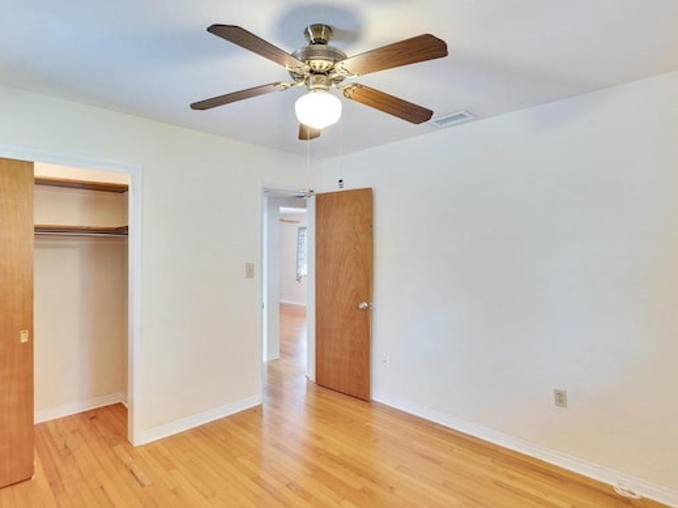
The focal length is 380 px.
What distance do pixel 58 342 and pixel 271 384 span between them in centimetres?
209

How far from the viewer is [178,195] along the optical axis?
122 inches

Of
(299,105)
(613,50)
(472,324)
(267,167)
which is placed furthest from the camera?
(267,167)

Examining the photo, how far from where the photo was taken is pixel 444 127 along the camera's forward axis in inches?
126

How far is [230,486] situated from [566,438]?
2266 mm

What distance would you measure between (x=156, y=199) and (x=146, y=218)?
18 cm

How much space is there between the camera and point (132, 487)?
234cm

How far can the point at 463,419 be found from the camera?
317 cm

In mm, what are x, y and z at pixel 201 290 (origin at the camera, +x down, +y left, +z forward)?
(319, 1199, 3253)

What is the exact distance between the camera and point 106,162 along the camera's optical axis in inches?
107

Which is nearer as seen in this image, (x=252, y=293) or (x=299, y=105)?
(x=299, y=105)

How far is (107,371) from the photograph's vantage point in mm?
3593

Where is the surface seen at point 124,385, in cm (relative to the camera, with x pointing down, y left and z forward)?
(132, 214, 370)

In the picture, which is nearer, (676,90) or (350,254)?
(676,90)

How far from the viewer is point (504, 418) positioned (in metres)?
2.94

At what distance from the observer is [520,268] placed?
9.41 ft

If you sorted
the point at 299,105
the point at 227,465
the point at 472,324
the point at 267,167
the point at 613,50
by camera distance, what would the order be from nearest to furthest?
the point at 299,105, the point at 613,50, the point at 227,465, the point at 472,324, the point at 267,167

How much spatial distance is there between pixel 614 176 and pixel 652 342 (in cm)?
104

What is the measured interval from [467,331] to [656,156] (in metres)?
1.70

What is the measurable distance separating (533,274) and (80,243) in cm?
384

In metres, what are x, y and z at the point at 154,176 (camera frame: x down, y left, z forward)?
(-0.61, 1.47, 2.97)

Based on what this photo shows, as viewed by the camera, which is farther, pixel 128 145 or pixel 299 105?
pixel 128 145

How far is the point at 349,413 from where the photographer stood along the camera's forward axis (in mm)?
3506
